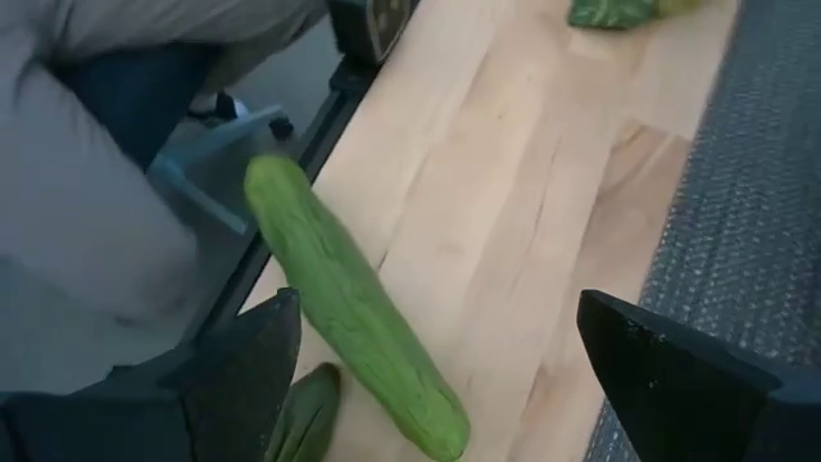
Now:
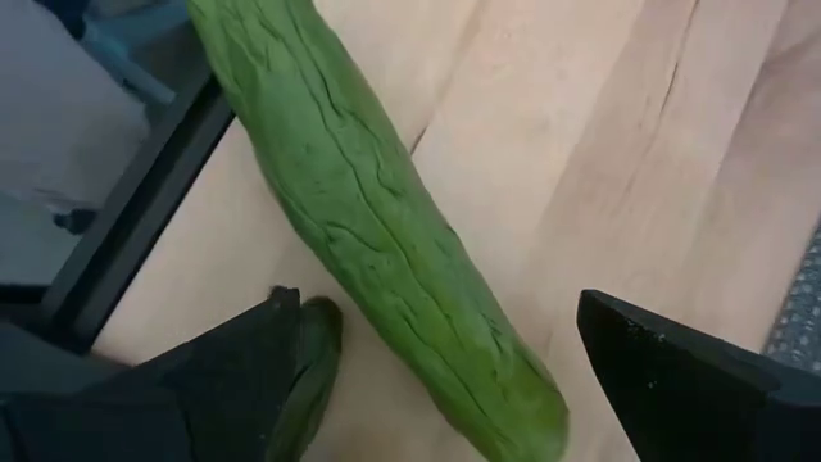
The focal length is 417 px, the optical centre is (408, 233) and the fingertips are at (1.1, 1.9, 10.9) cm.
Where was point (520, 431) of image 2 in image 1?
[433, 427]
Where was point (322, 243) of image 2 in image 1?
[325, 330]
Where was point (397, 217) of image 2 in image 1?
[363, 313]
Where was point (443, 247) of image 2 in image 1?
[389, 327]
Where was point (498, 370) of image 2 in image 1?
[421, 394]
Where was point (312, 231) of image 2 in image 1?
[320, 324]
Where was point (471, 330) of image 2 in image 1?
[405, 372]
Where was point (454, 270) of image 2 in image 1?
[394, 338]
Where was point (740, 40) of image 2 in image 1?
[582, 183]
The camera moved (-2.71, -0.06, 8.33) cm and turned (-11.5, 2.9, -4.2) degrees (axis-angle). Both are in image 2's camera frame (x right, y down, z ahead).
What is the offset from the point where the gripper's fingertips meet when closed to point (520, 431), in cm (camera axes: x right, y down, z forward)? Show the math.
In image 1: (433, 427)
Lens distortion: small
With the camera's turn undone = (433, 427) rotated by (11.5, -2.9, 4.2) degrees = (400, 333)
Shift in x = 400 - 520 = -120 px
Pixels from centre = 400 - 408 = -8 px
Depth = (focal length * move right - pixels from centre * move ahead) / shift = (417 * (-2.71) - (-8) * 8.33) / (-120) = (-1130.07 - (-66.64)) / (-120) = -1063.43 / (-120) = 8.9 cm
Right of the camera = (x - centre x) * depth / focal length = (520 - 408) * 8.9 / 417 = 2.4 cm
Down from the camera = (y - centre y) * depth / focal length = (431 - 233) * 8.9 / 417 = 4.2 cm
From the fingertips = (right, down, depth) - fingertips = (2.4, 4.2, 8.9) - (1.1, 1.9, 10.9) = (1.3, 2.3, -2.0) cm
Between the fingers? maybe
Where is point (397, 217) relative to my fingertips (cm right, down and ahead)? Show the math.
In image 1: (363, 313)
Lens distortion: small
With the camera's turn undone = (363, 313) rotated by (11.5, -2.9, 4.2) degrees = (340, 224)
Shift in x = 340 - 397 = -57 px
Pixels from centre = 340 - 408 = -68 px
Depth = (focal length * move right - pixels from centre * move ahead) / shift = (417 * (-2.71) - (-68) * 8.33) / (-57) = (-1130.07 - (-566.44)) / (-57) = -563.63 / (-57) = 9.9 cm
Right of the camera = (x - centre x) * depth / focal length = (397 - 408) * 9.9 / 417 = -0.3 cm
Down from the camera = (y - centre y) * depth / focal length = (217 - 233) * 9.9 / 417 = -0.4 cm
From the fingertips = (right, down, depth) - fingertips = (-0.3, -0.4, 9.9) - (1.1, 1.9, 10.9) = (-1.4, -2.3, -1.0) cm
Between the fingers? no
